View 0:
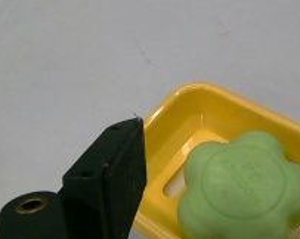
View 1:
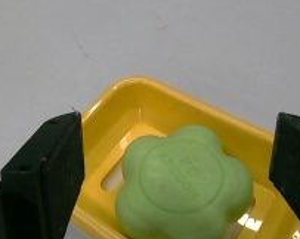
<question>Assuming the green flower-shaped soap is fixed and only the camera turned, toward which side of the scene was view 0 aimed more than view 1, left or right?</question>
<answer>left</answer>
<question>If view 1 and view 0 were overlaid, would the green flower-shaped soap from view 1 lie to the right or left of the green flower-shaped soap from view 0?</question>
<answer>left</answer>
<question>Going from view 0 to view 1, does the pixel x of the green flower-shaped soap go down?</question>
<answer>yes</answer>
